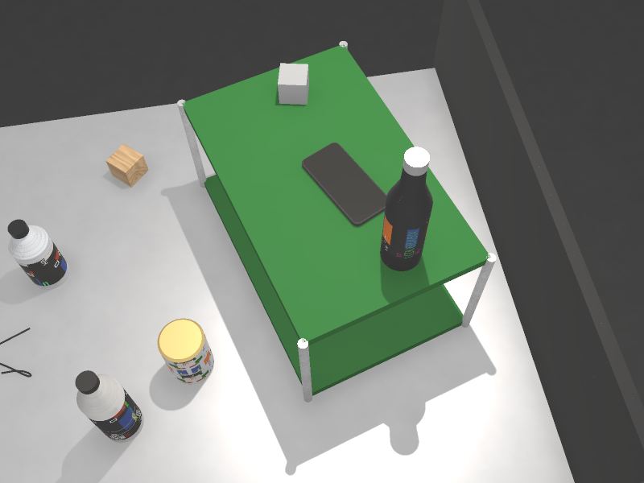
How far away does the phone located at 345,183 sit from the point where this was shot? Roughly is fine. Use a full sentence.
Answer: From the lens, the phone located at 345,183 is about 109 cm away.
How far does the camera sit from the bottle located at 407,213? Roughly is fine. Use a full sentence.
Answer: The z-distance from the camera to the bottle located at 407,213 is 89 cm.
Looking at this photo, what's the depth of the spot at pixel 172,363? Roughly is fine. Use a full sentence.
Answer: Along the camera's viewing axis, the spot at pixel 172,363 is 110 cm out.
